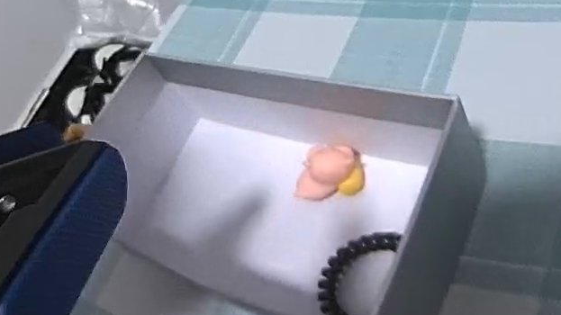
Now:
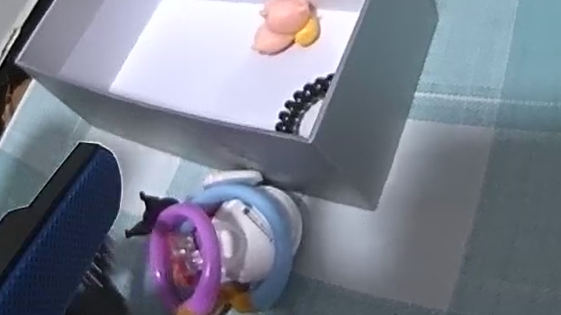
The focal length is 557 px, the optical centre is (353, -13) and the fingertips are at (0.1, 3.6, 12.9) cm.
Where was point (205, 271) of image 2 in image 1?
out of view
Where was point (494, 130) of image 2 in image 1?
[539, 300]
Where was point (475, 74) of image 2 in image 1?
[523, 239]
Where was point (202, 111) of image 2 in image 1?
[243, 267]
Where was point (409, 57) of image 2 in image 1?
[456, 220]
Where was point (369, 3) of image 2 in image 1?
[428, 186]
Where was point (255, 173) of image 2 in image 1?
out of view
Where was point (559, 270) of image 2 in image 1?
out of view
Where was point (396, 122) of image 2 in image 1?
[440, 287]
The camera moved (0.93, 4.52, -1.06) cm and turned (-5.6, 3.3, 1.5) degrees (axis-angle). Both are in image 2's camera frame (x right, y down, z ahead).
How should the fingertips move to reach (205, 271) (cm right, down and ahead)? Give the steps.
Match in image 1: out of view, so can't triangulate
Depth ≈ 17.4 cm
Right of the camera ≈ -5.3 cm
Down from the camera ≈ 10.1 cm
Offset = (right, down, depth) − fingertips = (-5.3, 10.1, 17.4) − (0.1, 3.6, 12.9) = (-5.4, 6.5, 4.5) cm
Between the fingers? no
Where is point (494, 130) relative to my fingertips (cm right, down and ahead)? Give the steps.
Match in image 1: (539, 300)
Lens distortion: too large to triangulate
Depth ≈ 20.7 cm
Right of the camera ≈ 5.5 cm
Down from the camera ≈ 5.6 cm
Offset = (right, down, depth) − fingertips = (5.5, 5.6, 20.7) − (0.1, 3.6, 12.9) = (5.4, 2.0, 7.8) cm
Between the fingers? no
